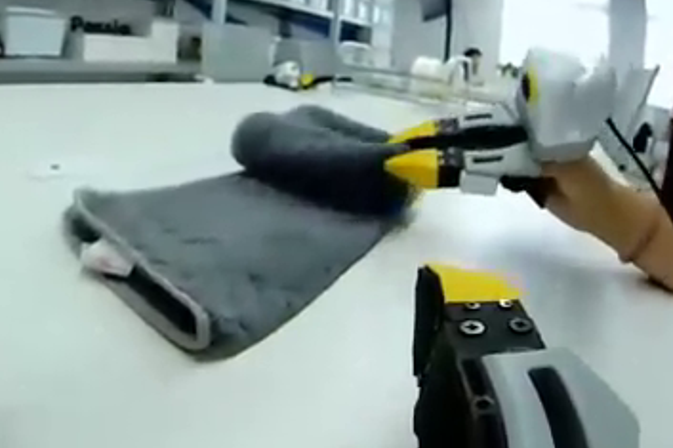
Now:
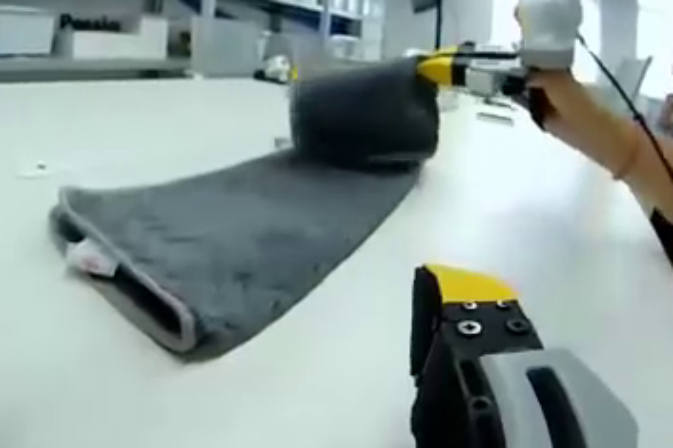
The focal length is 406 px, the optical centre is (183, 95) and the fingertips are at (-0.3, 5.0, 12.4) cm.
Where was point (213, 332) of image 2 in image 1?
[228, 332]
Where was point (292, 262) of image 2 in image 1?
[304, 264]
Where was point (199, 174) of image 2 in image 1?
[211, 177]
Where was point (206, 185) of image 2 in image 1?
[219, 188]
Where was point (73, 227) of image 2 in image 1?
[88, 228]
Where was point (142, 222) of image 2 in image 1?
[156, 223]
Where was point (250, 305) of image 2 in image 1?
[263, 306]
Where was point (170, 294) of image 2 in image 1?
[185, 294]
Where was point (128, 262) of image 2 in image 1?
[144, 262]
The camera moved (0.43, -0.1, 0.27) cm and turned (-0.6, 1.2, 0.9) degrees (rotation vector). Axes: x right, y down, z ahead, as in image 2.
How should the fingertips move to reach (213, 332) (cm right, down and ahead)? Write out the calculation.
In image 1: (228, 332)
Lens distortion: large, but it has little effect on this depth
With the camera's turn undone = (228, 332) rotated by (0.6, -1.2, -0.9) degrees = (223, 325)
Disparity in x = 223 - 213 = 10 px
Pixels from centre = 223 - 183 = 40 px
Depth = (focal length * move right - pixels from centre * move ahead) / disparity = (406 * 0.43 - 40 * 0.27) / 10 = (174.58 - 10.8) / 10 = 163.78 / 10 = 16.4 cm
Right of the camera ~ 1.4 cm
Down from the camera ~ 10.9 cm
From the fingertips = (right, down, depth) - fingertips = (1.4, 10.9, 16.4) - (-0.3, 5.0, 12.4) = (1.7, 5.9, 4.0) cm
Between the fingers? no
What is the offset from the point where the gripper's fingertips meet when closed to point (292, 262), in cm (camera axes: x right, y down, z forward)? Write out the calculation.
In image 1: (304, 264)
Lens distortion: too large to triangulate
Estimated depth ~ 23.3 cm
Right of the camera ~ 6.8 cm
Down from the camera ~ 10.4 cm
From the fingertips = (right, down, depth) - fingertips = (6.8, 10.4, 23.3) - (-0.3, 5.0, 12.4) = (7.1, 5.4, 10.9) cm
Between the fingers? no
